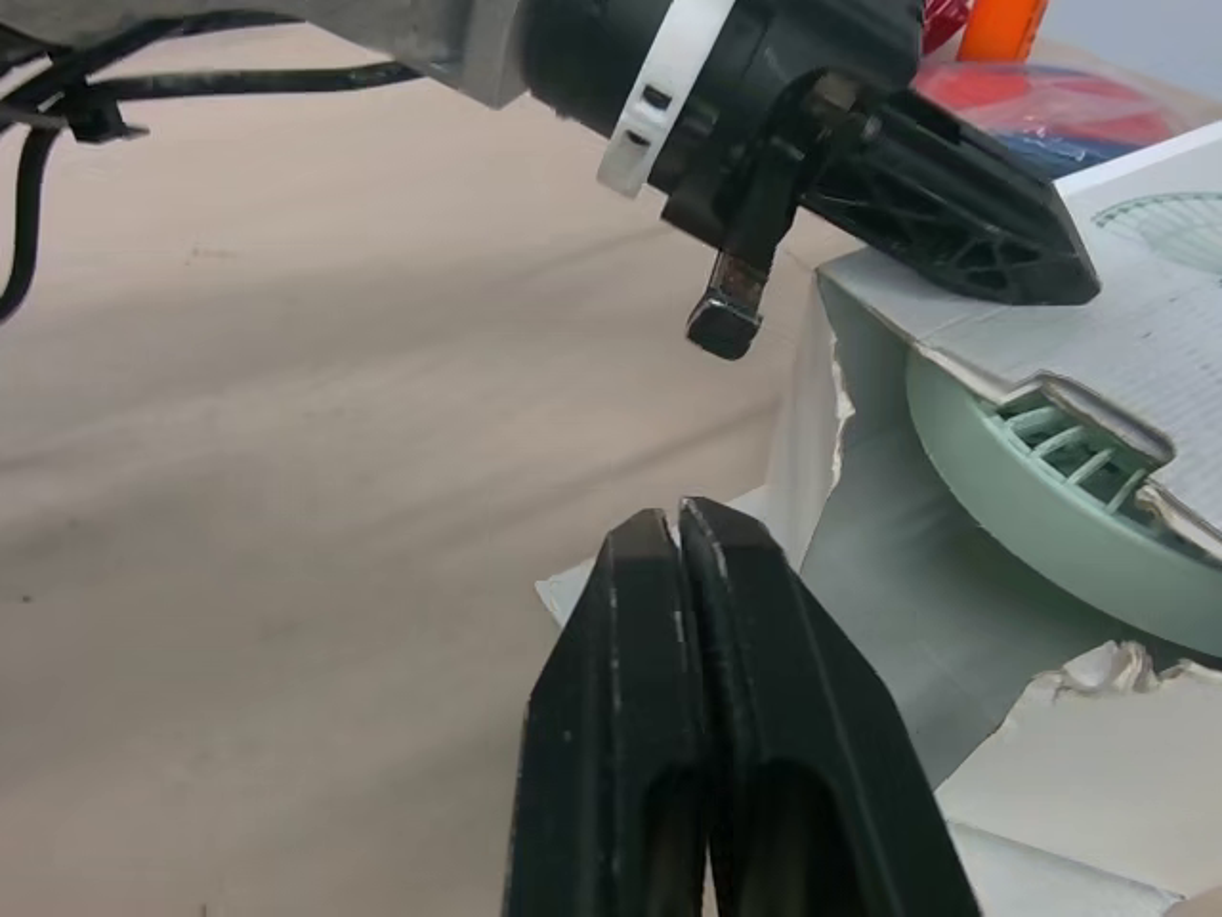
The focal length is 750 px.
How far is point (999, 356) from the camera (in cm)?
15.6
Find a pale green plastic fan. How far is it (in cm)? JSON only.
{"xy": [1051, 486], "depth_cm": 14.7}
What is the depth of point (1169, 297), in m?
0.169
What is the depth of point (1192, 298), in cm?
16.8
